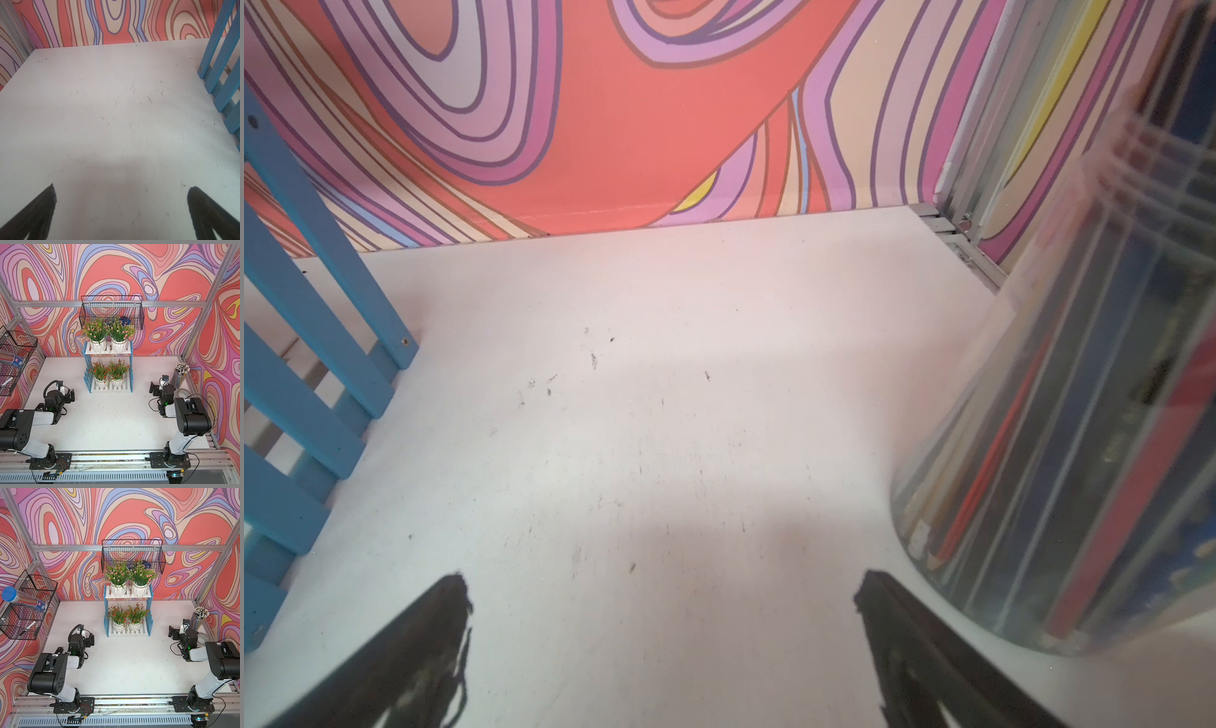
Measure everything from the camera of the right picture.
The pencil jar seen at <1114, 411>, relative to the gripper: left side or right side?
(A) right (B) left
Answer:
A
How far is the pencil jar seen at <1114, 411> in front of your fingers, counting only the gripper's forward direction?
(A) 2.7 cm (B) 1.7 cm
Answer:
A
